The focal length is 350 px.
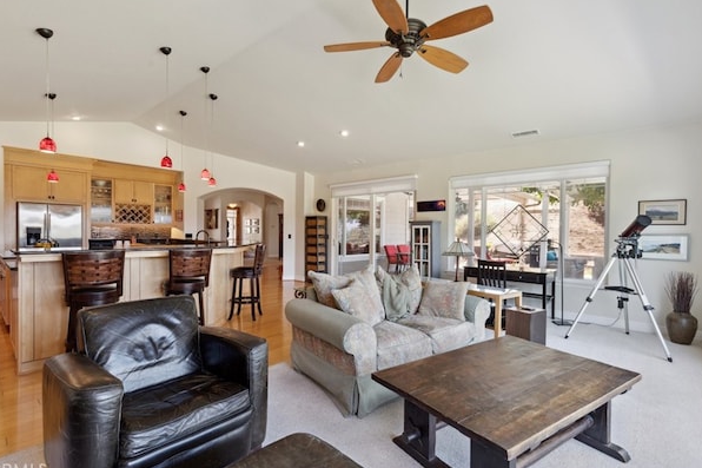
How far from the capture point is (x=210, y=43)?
3.56 metres

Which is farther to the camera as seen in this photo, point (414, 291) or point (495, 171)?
point (495, 171)

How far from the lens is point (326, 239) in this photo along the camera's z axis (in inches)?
335

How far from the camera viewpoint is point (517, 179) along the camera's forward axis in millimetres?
5523

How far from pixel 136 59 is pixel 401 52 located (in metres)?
2.92

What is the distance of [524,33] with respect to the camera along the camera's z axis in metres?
3.05

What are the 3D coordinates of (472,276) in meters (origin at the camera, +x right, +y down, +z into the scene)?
(1.90, 0.66, 5.43)

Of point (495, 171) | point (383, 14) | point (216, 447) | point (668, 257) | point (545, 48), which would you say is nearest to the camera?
point (216, 447)

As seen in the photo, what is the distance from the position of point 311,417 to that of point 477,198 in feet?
15.8

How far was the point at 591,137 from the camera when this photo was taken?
480 centimetres

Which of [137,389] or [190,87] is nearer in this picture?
[137,389]

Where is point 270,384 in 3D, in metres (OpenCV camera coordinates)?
(-0.67, 1.26, 2.93)

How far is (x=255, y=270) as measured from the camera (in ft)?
15.9

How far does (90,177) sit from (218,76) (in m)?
3.98

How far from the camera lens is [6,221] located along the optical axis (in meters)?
5.58

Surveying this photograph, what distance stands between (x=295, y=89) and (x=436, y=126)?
6.93ft

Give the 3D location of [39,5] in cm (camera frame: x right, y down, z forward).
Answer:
(-229, -168, 256)

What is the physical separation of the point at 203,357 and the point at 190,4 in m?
2.75

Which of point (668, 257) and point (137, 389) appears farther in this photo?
point (668, 257)

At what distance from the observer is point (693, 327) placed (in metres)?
3.90

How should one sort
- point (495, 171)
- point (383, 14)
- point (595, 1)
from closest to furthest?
point (383, 14) → point (595, 1) → point (495, 171)

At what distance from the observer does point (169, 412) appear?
5.31 feet

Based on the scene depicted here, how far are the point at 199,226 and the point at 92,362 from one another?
256 inches
